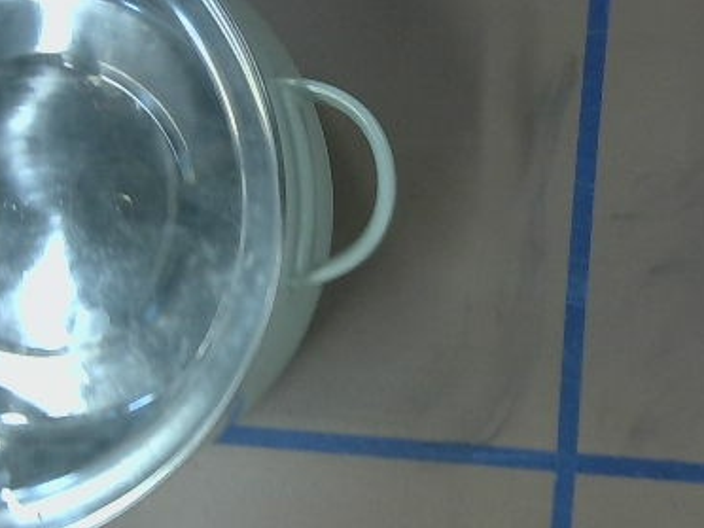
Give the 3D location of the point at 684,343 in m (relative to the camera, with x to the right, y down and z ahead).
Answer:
(0.158, 0.038, 0.411)

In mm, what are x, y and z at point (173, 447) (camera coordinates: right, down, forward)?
(-59, 61, 297)

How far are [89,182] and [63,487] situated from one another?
0.373ft

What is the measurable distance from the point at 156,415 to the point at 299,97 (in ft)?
0.402

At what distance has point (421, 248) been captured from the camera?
1.379 feet

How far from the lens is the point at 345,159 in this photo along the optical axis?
0.421 m

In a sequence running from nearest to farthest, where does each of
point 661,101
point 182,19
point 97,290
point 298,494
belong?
1. point 182,19
2. point 97,290
3. point 661,101
4. point 298,494

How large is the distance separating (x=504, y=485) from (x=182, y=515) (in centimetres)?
15.8

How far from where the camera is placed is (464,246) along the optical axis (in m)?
0.418

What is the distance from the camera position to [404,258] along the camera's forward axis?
0.422 metres

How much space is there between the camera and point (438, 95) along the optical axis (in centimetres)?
41.5

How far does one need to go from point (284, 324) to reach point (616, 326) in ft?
0.562

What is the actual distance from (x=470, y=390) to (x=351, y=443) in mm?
63

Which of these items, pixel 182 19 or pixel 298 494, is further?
pixel 298 494

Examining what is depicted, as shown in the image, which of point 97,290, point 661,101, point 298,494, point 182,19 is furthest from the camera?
point 298,494

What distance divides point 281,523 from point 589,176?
0.225 m

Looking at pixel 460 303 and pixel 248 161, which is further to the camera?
pixel 460 303

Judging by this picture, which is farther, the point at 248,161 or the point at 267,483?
the point at 267,483

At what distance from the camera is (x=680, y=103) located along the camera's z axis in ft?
1.327

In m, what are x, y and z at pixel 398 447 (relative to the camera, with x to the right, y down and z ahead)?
(0.023, 0.089, 0.427)

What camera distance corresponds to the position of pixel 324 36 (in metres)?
0.418

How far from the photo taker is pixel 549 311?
41.6cm

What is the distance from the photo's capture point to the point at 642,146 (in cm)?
40.8
